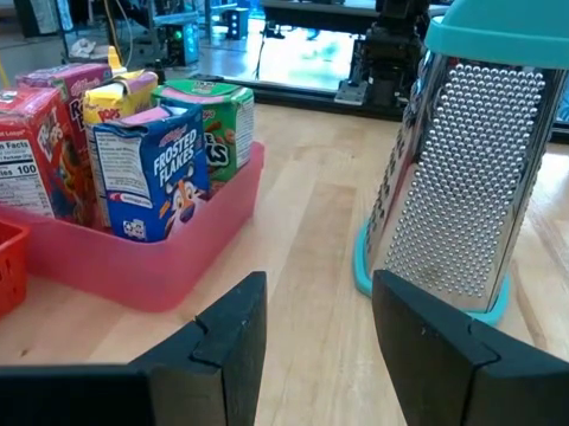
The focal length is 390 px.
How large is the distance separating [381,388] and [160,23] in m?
4.937

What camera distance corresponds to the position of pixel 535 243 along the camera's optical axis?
0.376m

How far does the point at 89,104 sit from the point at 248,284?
0.256 metres

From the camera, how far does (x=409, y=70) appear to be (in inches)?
25.68

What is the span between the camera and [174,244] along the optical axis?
0.242 metres

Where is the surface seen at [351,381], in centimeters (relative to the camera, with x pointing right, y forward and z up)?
(4.1, 23.3, -10.3)

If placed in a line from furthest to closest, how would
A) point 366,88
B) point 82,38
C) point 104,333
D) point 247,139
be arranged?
point 82,38 > point 366,88 > point 247,139 > point 104,333

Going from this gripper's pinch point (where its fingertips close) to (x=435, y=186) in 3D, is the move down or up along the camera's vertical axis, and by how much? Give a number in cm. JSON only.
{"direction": "up", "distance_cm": 3.8}

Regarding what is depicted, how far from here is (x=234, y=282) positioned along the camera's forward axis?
0.995ft

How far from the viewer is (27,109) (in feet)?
0.831

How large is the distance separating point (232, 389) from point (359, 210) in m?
0.361

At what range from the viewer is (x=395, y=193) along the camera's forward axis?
0.271 m

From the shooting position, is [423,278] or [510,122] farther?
[423,278]

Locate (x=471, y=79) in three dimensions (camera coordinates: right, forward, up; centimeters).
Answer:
(10.6, 21.8, 7.6)

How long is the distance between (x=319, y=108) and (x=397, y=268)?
47.0cm

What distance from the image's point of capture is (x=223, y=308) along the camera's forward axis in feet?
0.260

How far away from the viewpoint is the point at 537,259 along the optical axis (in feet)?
1.157

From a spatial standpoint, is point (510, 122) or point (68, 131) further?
point (68, 131)

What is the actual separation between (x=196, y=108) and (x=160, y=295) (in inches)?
5.28

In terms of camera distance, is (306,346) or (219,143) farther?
(219,143)

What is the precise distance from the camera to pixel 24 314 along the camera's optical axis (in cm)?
26.1

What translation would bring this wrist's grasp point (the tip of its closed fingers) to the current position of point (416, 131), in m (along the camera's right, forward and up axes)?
(0.075, 0.136, 0.072)

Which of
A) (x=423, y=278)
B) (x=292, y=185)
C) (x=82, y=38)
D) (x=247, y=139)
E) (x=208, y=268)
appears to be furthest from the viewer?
(x=82, y=38)

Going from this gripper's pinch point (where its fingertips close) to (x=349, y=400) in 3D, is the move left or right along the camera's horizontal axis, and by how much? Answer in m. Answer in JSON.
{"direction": "right", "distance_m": 0.028}

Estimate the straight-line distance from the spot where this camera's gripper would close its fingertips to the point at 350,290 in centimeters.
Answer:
20.3

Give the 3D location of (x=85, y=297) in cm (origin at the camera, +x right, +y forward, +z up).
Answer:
(-14.6, 27.9, -6.2)

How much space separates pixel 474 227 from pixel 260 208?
21.1cm
